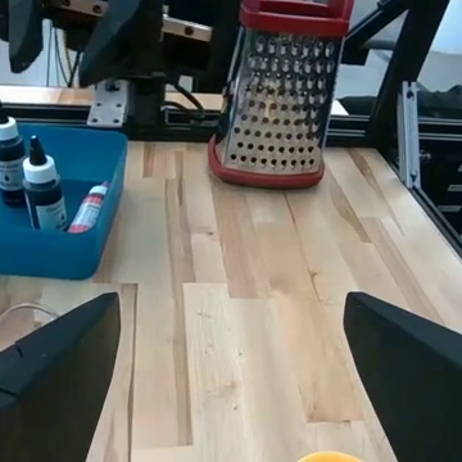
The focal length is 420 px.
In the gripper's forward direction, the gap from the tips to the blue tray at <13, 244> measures 24 cm.
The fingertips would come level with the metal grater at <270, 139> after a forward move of 41 cm.
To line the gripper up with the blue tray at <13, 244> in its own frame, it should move 17 cm to the left and 8 cm down.
